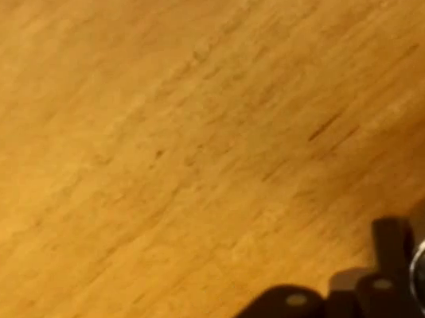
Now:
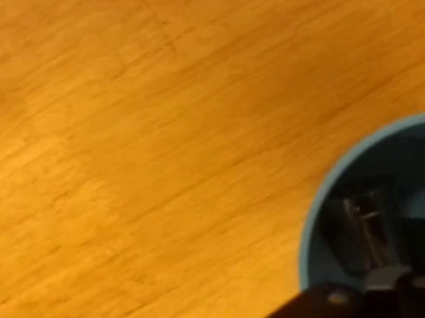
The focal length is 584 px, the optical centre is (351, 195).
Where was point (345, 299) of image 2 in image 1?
on the gripper
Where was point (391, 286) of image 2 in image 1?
on the gripper
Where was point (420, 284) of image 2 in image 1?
on the gripper
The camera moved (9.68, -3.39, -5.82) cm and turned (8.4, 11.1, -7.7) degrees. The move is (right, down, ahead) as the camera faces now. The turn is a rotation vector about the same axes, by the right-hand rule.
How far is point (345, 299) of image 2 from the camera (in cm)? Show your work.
Same point in image 1: it moves with the camera, so can't triangulate
Depth by eye ≈ 11.7 cm
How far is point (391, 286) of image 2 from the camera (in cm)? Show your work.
Same point in image 1: it moves with the camera, so can't triangulate
Depth by eye ≈ 13.4 cm
